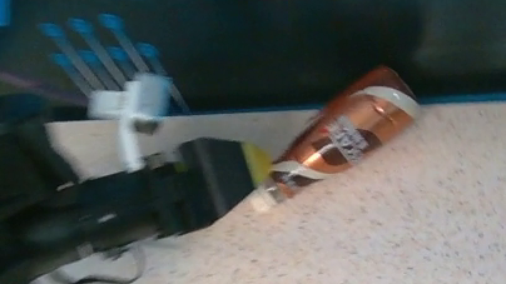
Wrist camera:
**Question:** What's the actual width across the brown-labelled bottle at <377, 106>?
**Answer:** Around 5.2cm

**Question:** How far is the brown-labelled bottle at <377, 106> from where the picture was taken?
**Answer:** Around 41.8cm

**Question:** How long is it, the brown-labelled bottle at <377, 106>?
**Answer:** Around 17.3cm

